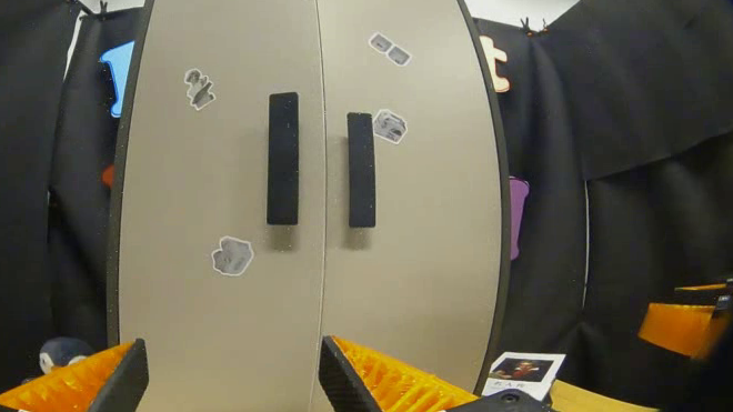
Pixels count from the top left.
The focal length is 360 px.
Question: I want to know how far the surface at (488, 116) is from the camera. [inches] No need to be exact.
Answer: ~19 inches

Question: I want to know how far the surface at (392, 67) is from the camera. [inches] No need to be exact.
Answer: ~18 inches

Question: I want to know how far the surface at (72, 252) is from the camera. [inches] No need to be exact.
Answer: ~31 inches

